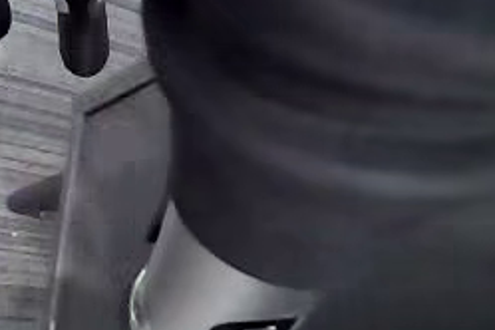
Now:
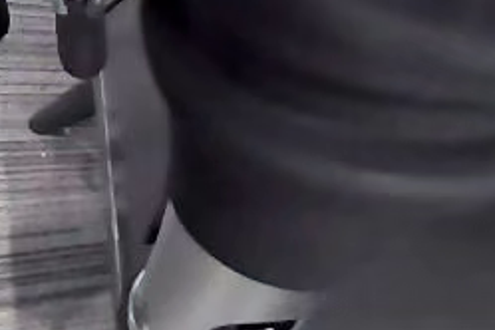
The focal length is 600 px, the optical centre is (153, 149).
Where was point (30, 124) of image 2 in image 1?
[8, 200]
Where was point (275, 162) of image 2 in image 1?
on the gripper
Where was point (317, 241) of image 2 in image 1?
on the gripper
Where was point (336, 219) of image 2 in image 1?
on the gripper
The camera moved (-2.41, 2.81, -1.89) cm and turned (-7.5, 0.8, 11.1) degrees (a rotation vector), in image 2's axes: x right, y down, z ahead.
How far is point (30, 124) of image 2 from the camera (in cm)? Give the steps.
Match in image 1: (8, 200)
Lens distortion: small
With the camera's turn undone = (8, 200) rotated by (7.5, -0.8, -11.1) degrees = (5, 150)
Parallax in y = 150 - 124 = 26 px
Pixels from centre = 150 - 149 = 1 px
Depth = (focal length * move down - pixels from centre * move ahead) / parallax = (600 * 2.81 - 1 * (-1.89)) / 26 = (1686 - (-1.89)) / 26 = 1687.89 / 26 = 64.9 cm
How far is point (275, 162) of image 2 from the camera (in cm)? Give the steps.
Match in image 1: it moves with the camera, so can't triangulate
Depth by eye ~ 7.0 cm
